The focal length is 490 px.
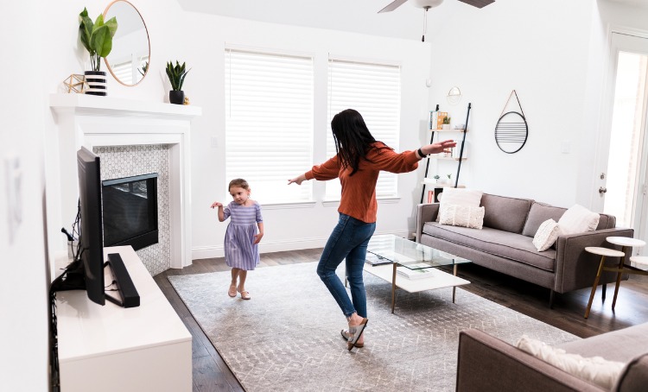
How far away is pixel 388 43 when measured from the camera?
5.96m

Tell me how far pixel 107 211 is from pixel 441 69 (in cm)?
426

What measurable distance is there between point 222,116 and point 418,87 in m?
2.61

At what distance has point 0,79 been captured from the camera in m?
0.70

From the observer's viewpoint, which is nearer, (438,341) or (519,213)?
(438,341)

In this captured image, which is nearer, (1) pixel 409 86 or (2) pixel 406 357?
(2) pixel 406 357

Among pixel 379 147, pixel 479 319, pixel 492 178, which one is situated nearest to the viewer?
pixel 379 147

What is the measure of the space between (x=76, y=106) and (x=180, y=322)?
195cm

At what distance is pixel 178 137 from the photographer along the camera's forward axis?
4.53 m

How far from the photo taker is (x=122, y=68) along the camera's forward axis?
3812 mm

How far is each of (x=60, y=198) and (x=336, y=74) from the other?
3.47 m

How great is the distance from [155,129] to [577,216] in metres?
3.62

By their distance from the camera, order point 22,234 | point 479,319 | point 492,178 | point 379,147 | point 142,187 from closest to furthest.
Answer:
point 22,234
point 379,147
point 479,319
point 142,187
point 492,178

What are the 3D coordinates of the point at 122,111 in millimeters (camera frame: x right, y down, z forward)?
(-1494, -624, 3627)

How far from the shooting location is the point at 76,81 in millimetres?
3287

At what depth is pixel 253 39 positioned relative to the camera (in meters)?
5.19

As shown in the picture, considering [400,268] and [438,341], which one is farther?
[400,268]

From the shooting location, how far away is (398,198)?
6312mm

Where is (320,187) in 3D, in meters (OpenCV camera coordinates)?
(-0.05, -0.10, 5.80)

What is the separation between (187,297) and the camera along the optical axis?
3906 millimetres

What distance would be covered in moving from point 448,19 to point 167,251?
424 cm

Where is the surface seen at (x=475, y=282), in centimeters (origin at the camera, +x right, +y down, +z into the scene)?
(141, 81, 454)

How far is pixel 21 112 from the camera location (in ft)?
3.36
